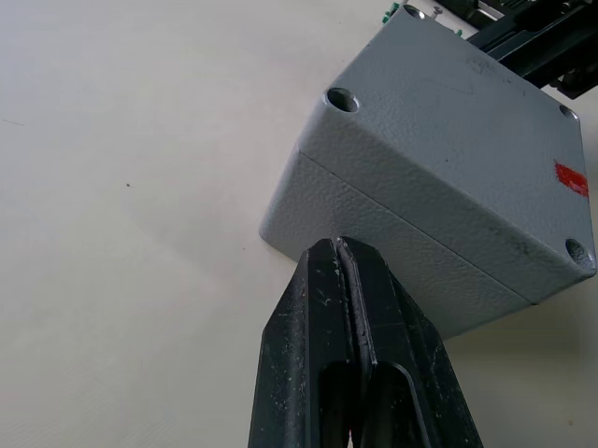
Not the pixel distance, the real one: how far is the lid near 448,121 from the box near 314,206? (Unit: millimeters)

39 mm

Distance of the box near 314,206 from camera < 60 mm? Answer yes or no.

no

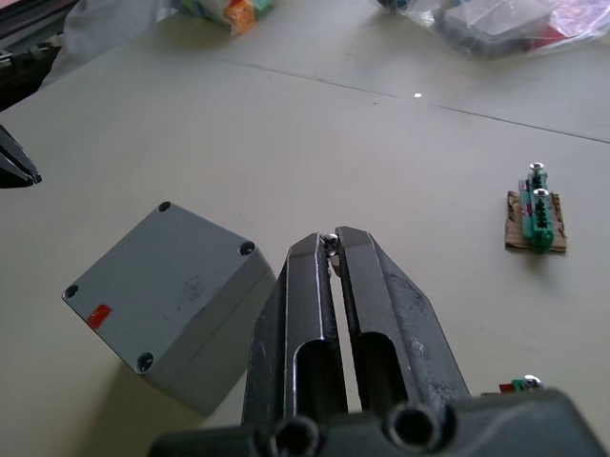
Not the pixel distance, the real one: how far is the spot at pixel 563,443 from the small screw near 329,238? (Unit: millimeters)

63 mm

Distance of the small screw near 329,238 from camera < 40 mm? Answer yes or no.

no

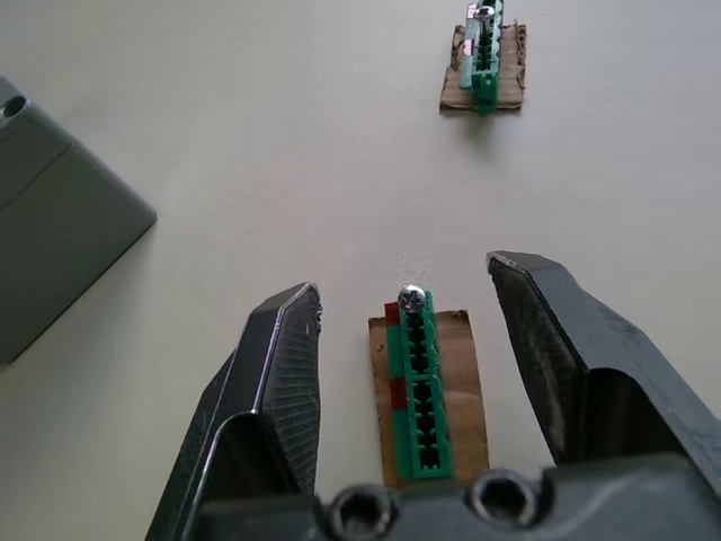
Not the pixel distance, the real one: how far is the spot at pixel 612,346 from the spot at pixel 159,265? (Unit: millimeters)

162 mm

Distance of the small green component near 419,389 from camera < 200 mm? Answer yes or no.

yes

